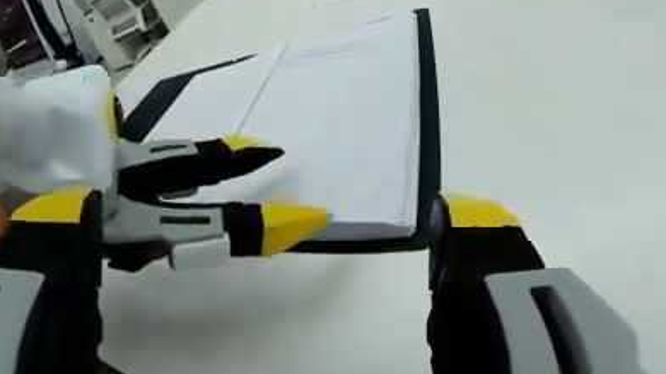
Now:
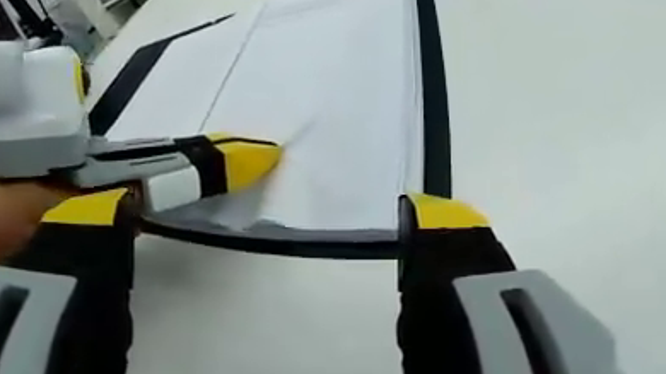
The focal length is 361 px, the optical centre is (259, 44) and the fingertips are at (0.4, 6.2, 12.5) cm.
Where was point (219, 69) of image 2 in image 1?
[241, 104]
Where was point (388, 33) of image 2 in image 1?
[393, 78]
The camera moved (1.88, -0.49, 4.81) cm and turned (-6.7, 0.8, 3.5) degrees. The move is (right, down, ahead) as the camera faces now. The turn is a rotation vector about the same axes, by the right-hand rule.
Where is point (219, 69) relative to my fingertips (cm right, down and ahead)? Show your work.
Match in image 1: (241, 104)
Lens distortion: small
Without the rotation = (241, 104) rotated by (6.7, -0.8, -3.5) degrees = (239, 62)
Shift in x = 239 - 219 = 20 px
Pixels from centre = 239 - 259 = -20 px
Depth = (focal length × move right - pixels from centre × move ahead) / shift = (361 × 1.88 - (-20) × 4.81) / 20 = (678.68 - (-96.2)) / 20 = 774.88 / 20 = 38.7 cm
Right of the camera = (x - centre x) × depth / focal length = (219 - 259) × 38.7 / 361 = -4.3 cm
Down from the camera = (y - centre y) × depth / focal length = (69 - 44) × 38.7 / 361 = 2.7 cm
From the fingertips = (right, down, depth) - fingertips = (-4.3, 2.7, 38.7) - (0.4, 6.2, 12.5) = (-4.7, -3.5, 26.2) cm
Between the fingers? no
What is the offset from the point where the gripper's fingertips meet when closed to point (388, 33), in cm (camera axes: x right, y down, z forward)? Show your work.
Match in image 1: (393, 78)
Lens distortion: small
Without the rotation = (393, 78) rotated by (6.7, -0.8, -3.5) degrees = (387, 28)
Shift in y = 28 - 33 = -5 px, too small to triangulate
Depth ≈ 27.5 cm
Right of the camera ≈ 10.3 cm
Down from the camera ≈ -0.9 cm
From the fingertips = (right, down, depth) - fingertips = (10.3, -0.9, 27.5) - (0.4, 6.2, 12.5) = (9.9, -7.1, 15.0) cm
Between the fingers? no
